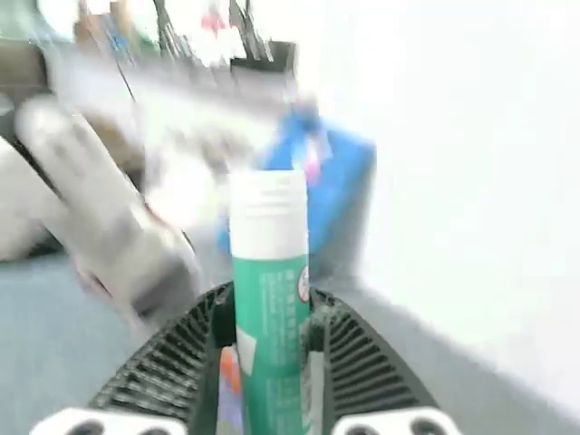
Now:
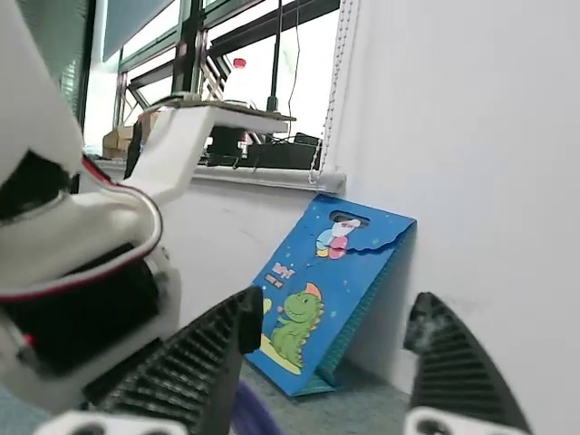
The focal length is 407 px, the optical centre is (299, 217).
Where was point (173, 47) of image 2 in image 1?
out of view
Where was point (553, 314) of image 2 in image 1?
[473, 227]
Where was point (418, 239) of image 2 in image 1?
[377, 164]
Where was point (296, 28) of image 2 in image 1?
out of view
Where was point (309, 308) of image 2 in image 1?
hidden
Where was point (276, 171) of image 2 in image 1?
[258, 89]
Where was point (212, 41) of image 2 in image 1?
out of view
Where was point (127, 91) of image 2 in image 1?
out of view
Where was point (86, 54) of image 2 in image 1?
out of view
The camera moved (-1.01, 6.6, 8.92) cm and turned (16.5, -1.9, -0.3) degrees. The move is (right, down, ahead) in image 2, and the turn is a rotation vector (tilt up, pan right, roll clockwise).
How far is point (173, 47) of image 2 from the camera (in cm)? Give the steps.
Match in image 1: out of view, so can't triangulate
Estimated depth ≈ 153.5 cm
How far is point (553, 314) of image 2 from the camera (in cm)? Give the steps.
Match in image 1: (473, 227)
Lens distortion: small
Without the rotation = (473, 227) rotated by (-16.5, 1.9, 0.3) degrees = (498, 351)
Parallax in x = 498 - 553 = -55 px
Pixels from centre = 498 - 299 = 199 px
Depth = (focal length * move right - pixels from centre * move ahead) / parallax = (407 * (-1.01) - 199 * 8.92) / (-55) = (-411.07 - 1775.08) / (-55) = -2186.15 / (-55) = 39.7 cm
